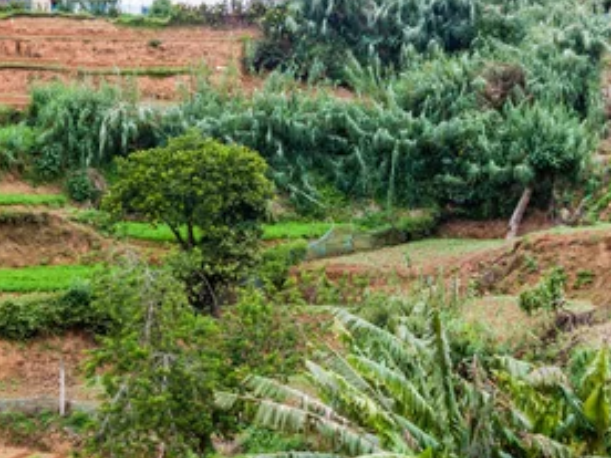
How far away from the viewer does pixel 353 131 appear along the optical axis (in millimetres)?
37522

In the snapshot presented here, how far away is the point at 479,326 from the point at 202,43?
3081 cm

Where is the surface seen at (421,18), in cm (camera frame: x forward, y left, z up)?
(4415, -466, 847)

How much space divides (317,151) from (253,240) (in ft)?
32.8

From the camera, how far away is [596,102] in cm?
3822

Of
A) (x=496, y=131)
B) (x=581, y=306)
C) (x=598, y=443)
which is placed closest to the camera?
(x=598, y=443)

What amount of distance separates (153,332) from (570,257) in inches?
632

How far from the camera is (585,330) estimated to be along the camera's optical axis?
1953cm

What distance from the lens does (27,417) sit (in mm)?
23045

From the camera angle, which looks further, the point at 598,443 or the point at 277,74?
the point at 277,74

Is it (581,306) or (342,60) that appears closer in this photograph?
(581,306)

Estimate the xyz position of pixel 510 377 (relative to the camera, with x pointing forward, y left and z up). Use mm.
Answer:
(11477, -2160, -1571)

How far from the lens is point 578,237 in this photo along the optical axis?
30339mm

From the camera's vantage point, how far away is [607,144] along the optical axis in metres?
38.1

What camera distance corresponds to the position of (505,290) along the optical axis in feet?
98.8

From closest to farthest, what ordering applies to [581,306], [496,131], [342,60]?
1. [581,306]
2. [496,131]
3. [342,60]

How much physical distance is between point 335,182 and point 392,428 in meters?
27.0

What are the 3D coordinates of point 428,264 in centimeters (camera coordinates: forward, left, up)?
(3173, -358, -104)

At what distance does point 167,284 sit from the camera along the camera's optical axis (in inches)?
712

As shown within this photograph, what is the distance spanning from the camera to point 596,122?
37.7m

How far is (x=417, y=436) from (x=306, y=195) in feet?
86.3

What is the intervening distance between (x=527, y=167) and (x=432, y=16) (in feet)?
38.7
